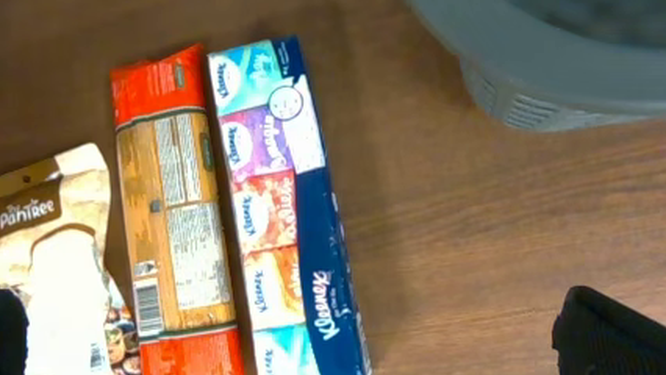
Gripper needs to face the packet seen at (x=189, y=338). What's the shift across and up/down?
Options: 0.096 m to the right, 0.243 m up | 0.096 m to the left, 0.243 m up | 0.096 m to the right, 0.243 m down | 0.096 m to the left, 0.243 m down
0.096 m to the left, 0.243 m down
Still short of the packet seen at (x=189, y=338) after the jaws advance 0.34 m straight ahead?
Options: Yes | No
No
